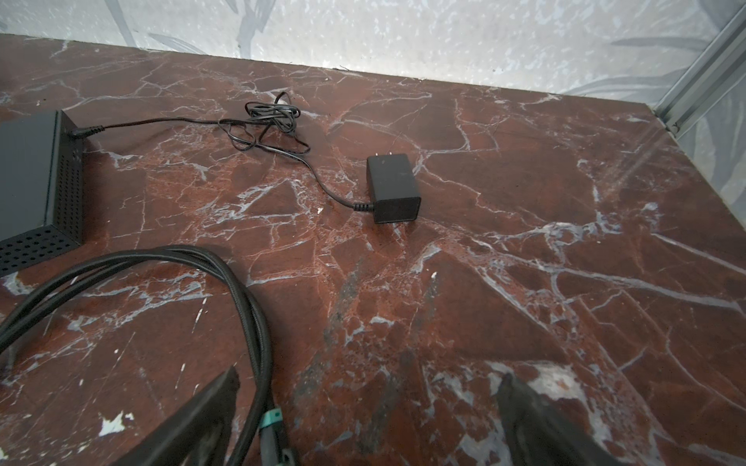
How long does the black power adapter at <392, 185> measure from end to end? 54 mm
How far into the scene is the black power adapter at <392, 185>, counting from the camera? 200 mm
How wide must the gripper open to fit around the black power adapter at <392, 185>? 36 mm
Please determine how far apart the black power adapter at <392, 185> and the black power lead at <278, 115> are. 156 mm
